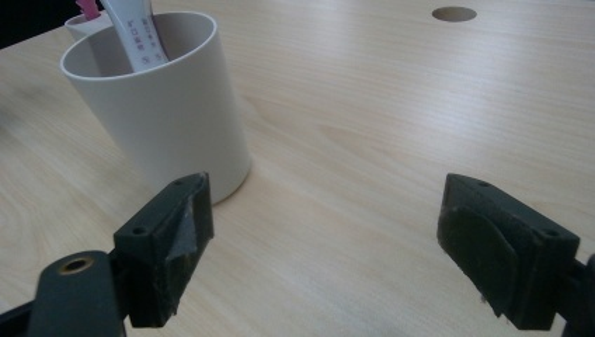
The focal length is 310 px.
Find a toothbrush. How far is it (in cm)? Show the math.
Location: (135, 31)
Opposite edges: (120, 36), (153, 24)
Span in the image = √((153 − 120)² + (36 − 24)²) = 35 px
Actual span ≈ 1.6 cm
Distance = focal length × actual span ÷ span in the image = 310 × 1.6 ÷ 35 = 14.2 cm
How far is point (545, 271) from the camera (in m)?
0.064
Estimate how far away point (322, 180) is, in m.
0.203
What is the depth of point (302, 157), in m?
0.220
